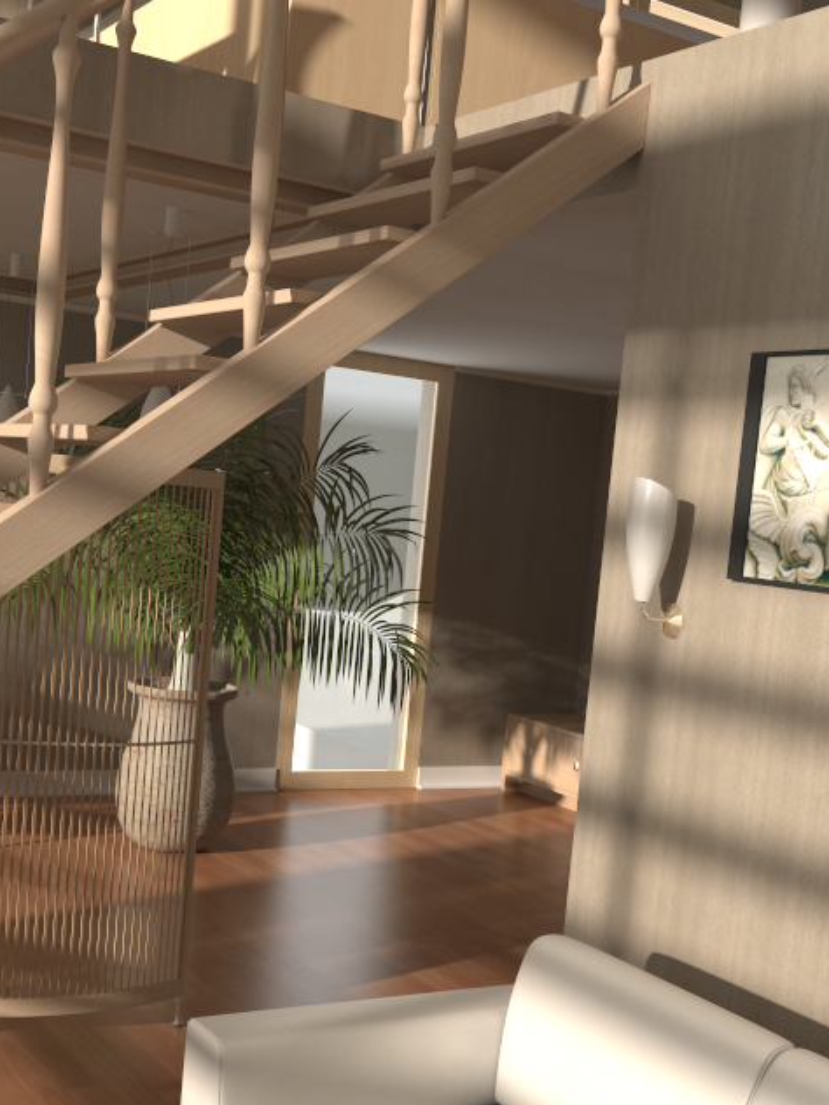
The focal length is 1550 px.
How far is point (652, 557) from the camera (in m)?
3.44
